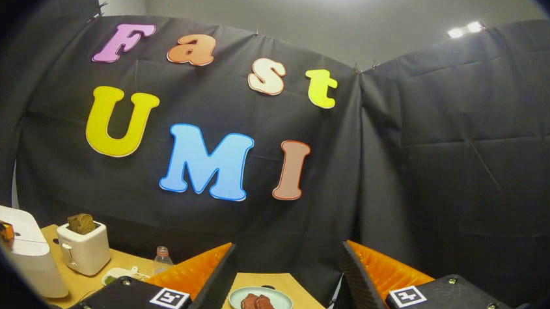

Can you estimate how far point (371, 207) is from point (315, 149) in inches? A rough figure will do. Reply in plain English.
Somewhere around 17 in.

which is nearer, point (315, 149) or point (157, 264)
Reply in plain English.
point (157, 264)

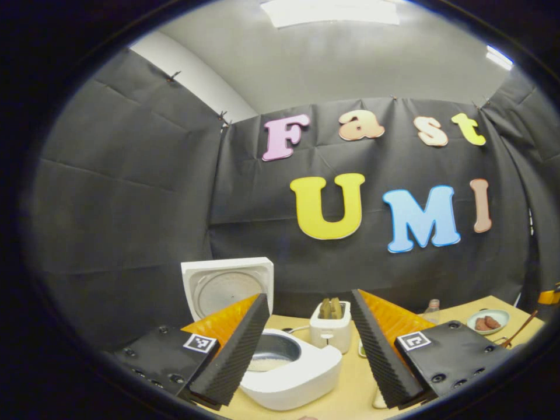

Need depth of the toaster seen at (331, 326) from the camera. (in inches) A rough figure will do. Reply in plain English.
About 17 in from the camera.

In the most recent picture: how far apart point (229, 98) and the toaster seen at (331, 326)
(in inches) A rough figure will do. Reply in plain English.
approx 118 in

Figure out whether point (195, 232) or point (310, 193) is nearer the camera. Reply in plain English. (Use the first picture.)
Point (195, 232), I think.

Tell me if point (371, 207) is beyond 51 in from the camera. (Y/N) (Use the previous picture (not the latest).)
N

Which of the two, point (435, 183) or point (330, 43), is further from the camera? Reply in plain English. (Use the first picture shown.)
Point (330, 43) is more distant.

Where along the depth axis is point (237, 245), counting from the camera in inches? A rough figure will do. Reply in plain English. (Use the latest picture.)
Maybe 38 in.

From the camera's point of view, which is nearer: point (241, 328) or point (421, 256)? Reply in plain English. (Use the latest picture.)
Closer: point (241, 328)

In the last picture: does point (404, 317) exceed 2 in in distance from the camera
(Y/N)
Y

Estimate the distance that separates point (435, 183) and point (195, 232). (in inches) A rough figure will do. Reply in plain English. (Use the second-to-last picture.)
Estimated: 40 in.

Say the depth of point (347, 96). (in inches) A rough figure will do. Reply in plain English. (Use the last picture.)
I'd estimate 85 in.

